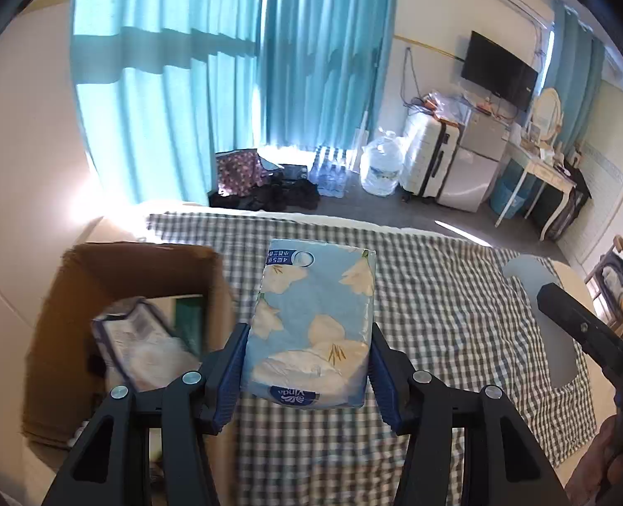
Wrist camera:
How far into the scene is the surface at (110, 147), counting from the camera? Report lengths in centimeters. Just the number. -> 52.3
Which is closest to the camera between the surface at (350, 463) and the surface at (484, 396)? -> surface at (484, 396)
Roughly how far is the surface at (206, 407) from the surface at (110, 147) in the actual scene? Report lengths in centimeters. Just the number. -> 79.6
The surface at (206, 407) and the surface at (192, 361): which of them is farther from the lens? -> surface at (192, 361)
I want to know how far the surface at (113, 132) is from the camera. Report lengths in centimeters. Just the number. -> 51.2
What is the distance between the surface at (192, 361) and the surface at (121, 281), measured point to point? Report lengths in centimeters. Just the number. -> 16.9
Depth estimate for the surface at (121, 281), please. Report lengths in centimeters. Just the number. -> 28.0
